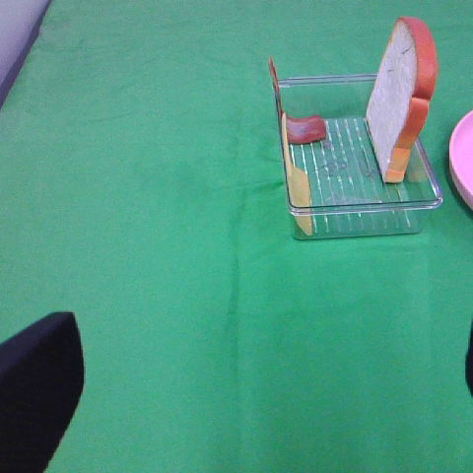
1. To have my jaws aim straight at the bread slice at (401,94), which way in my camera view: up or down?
Move up in the image.
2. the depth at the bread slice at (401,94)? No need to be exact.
It's 437 millimeters away.
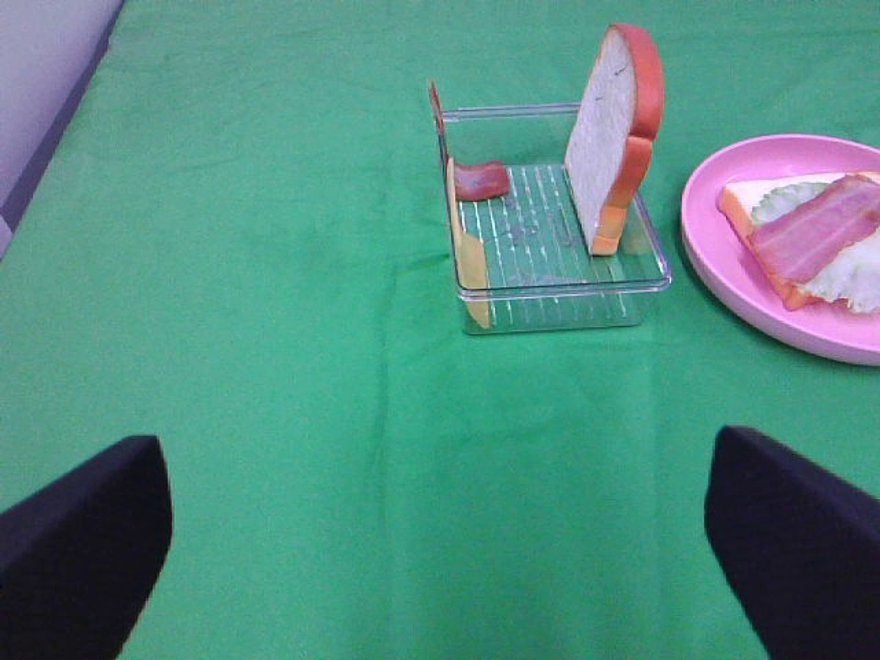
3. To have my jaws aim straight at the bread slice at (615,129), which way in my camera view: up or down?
Move up in the image.
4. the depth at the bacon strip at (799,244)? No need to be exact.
It's 457 millimeters away.
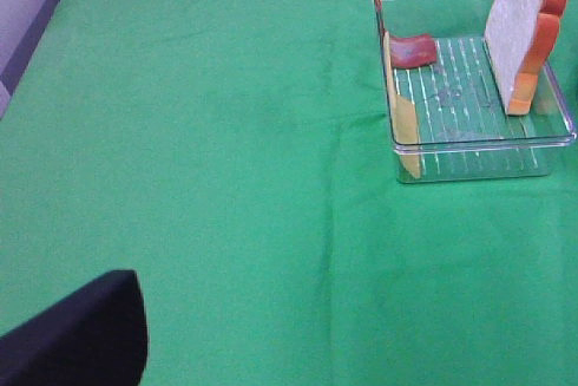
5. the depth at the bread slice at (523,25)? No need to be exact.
It's 444 millimeters away.
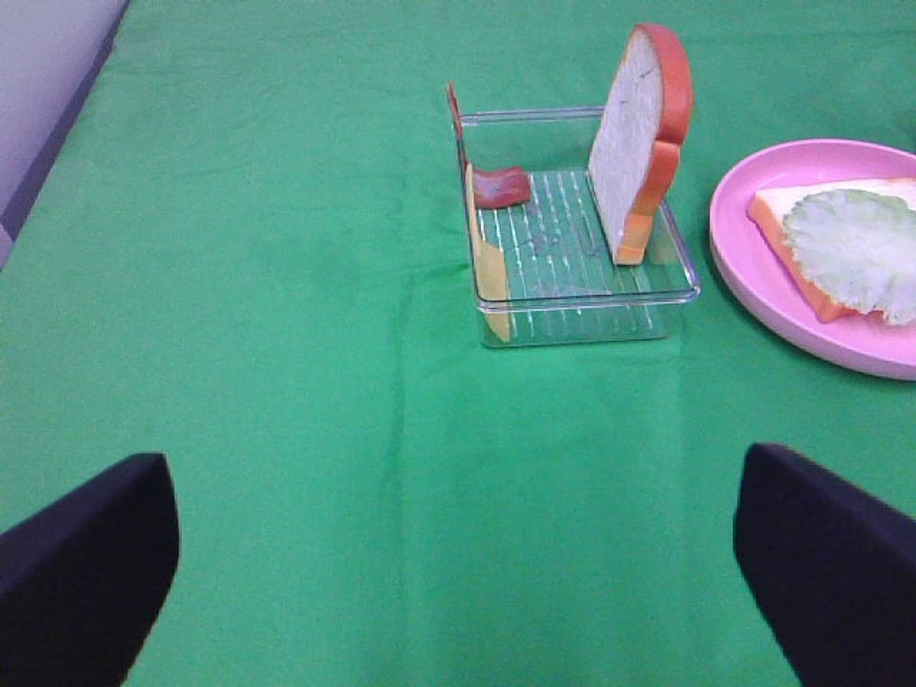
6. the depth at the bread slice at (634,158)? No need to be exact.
It's 444 millimeters away.
